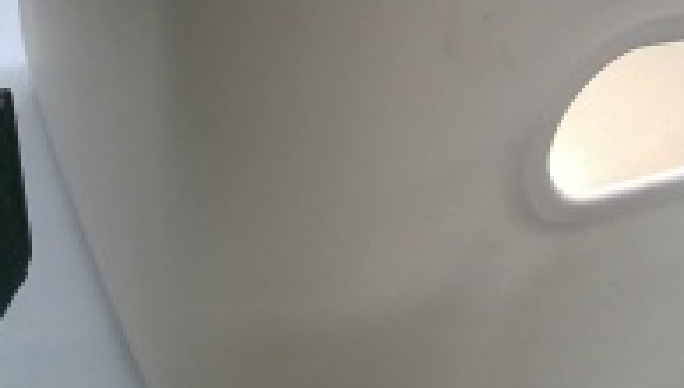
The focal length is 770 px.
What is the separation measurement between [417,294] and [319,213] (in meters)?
0.027

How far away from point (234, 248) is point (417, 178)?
31 mm

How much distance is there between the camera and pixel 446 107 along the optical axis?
0.106m

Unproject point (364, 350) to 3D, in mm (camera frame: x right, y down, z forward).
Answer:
(4, 26, 133)

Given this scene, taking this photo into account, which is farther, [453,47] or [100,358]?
[100,358]

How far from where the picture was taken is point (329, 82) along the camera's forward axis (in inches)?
3.90

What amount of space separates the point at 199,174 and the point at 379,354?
0.149 ft

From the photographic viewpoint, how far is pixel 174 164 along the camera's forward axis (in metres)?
0.120

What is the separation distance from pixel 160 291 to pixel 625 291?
92mm

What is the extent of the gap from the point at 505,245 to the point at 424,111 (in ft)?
0.117

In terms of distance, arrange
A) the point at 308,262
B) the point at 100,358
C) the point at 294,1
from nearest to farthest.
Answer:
1. the point at 294,1
2. the point at 308,262
3. the point at 100,358

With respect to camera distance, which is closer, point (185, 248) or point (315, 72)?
point (315, 72)

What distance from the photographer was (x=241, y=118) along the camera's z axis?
0.346 feet

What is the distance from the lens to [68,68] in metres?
0.197

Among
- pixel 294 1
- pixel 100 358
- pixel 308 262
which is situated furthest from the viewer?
pixel 100 358

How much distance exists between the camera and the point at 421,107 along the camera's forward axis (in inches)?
4.11

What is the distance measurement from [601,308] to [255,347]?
72 mm

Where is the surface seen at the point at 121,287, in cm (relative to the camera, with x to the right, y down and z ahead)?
(-5.4, 2.3, 18.6)

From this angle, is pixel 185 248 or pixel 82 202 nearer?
pixel 185 248

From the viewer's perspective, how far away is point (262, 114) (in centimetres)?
10.4

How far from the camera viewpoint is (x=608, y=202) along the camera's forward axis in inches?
5.46

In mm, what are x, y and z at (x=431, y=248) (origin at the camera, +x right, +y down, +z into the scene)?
(14, 8, 124)

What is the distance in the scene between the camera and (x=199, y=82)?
10.7 centimetres
